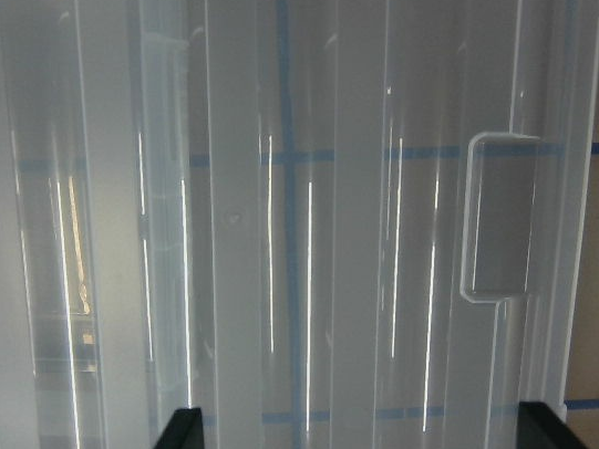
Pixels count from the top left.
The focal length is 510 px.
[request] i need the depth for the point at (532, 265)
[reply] 436mm from the camera.
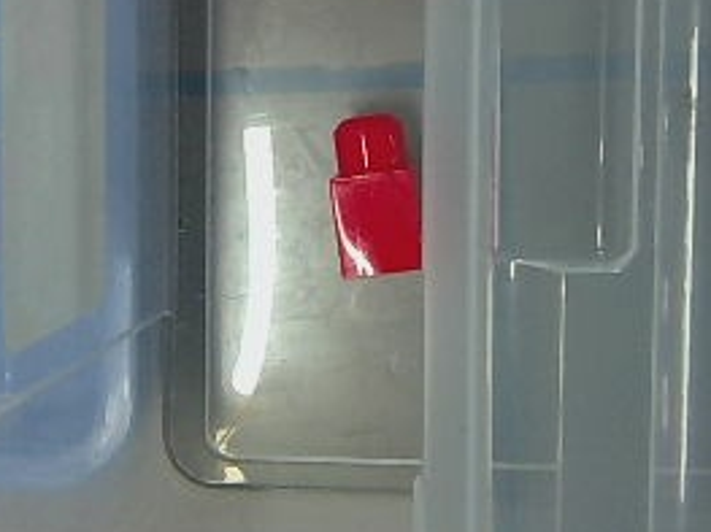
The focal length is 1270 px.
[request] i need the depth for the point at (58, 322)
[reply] 395mm from the camera.
